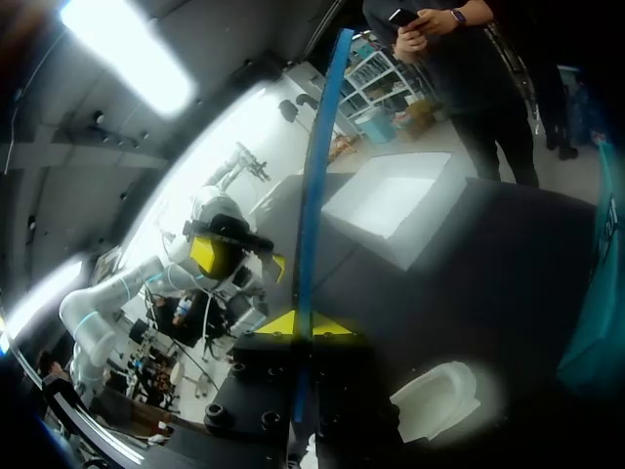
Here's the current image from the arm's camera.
- the surface at (359, 159) → the surface at (273, 68) length: 3.1 metres
- the surface at (454, 194) distance from lens: 0.4 metres
- the surface at (364, 299) or the surface at (359, 159) in front: the surface at (364, 299)
- more distant: the surface at (273, 68) or the surface at (185, 355): the surface at (273, 68)
- the surface at (173, 352) z-depth: 3.6 metres
